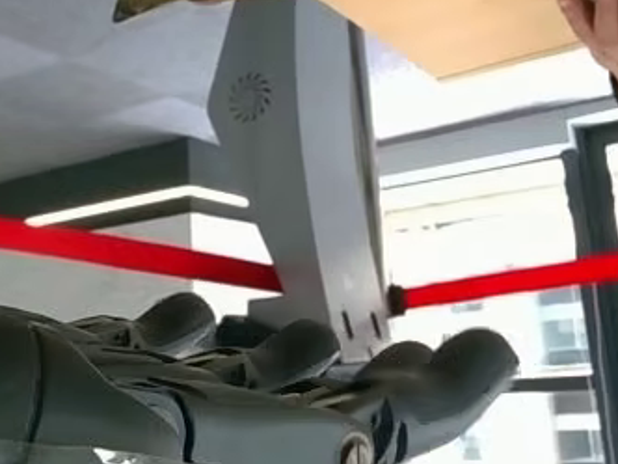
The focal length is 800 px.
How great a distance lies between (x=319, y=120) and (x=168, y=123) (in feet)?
6.775

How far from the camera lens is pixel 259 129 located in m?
1.457

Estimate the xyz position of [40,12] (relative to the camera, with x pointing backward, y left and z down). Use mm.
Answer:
(-2238, 773, -631)

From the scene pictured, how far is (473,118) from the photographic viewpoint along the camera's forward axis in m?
3.903

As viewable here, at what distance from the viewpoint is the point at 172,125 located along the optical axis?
3453mm

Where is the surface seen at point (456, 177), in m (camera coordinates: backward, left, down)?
(-4.262, -0.782, -0.292)

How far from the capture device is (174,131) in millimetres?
3540

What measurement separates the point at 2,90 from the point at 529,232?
275.8 cm

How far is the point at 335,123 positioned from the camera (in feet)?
5.149

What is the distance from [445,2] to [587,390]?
12.303 ft

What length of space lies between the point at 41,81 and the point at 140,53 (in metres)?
0.438

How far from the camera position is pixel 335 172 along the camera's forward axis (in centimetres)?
152.5

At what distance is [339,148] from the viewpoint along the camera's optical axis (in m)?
1.562

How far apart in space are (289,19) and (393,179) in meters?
2.740

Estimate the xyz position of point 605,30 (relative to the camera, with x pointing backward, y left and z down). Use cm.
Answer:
(-55.9, -21.0, -14.3)

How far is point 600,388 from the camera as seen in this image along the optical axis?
3.840m

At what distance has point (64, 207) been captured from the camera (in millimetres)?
3987

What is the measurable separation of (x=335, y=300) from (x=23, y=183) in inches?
125.22
